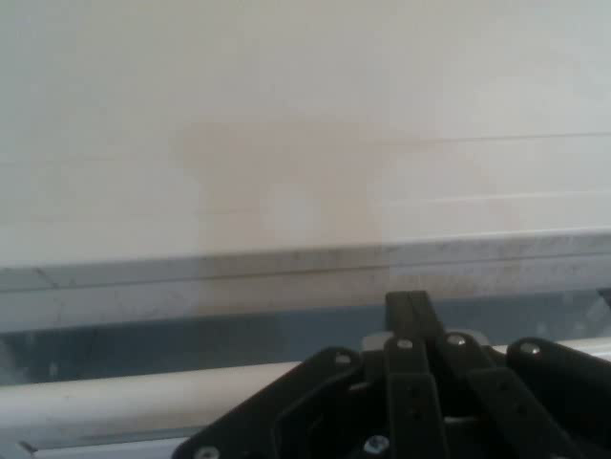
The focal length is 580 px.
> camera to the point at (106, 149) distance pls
Approximately 24.8 centimeters
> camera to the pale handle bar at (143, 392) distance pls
Approximately 20.5 centimeters
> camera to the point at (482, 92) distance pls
Approximately 28.3 centimeters
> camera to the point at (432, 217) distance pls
Approximately 23.7 centimeters
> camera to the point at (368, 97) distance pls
Approximately 27.6 centimeters
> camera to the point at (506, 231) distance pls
Approximately 23.5 centimeters
